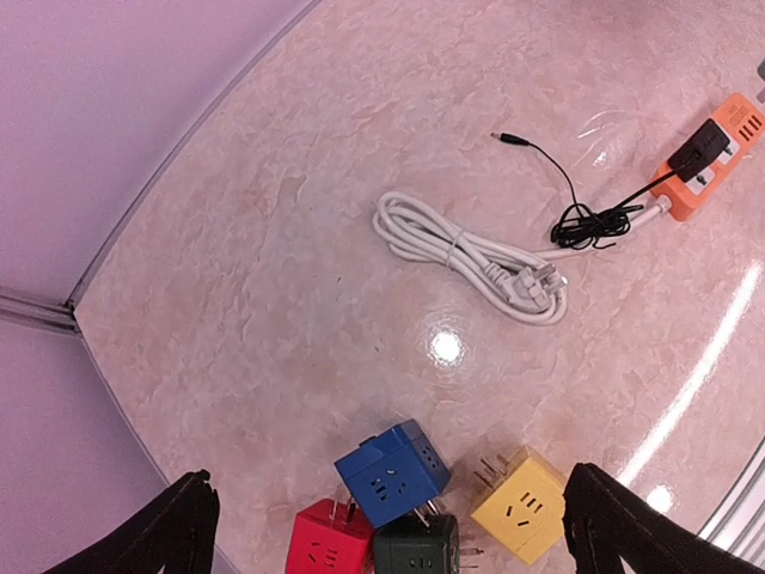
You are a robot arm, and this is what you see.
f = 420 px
**Question:** Under 40 centimetres from my fingertips to the plug located at (332, 535)?
**Answer:** yes

